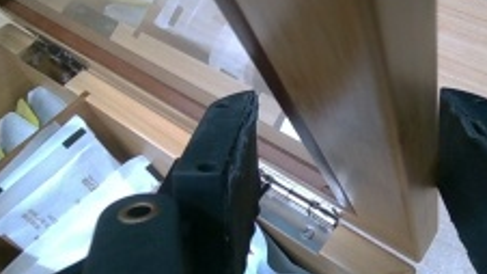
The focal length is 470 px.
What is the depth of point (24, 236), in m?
0.181
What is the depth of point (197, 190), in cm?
7.0
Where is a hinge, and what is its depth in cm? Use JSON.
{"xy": [296, 212], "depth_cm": 15.4}
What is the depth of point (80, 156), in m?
0.193
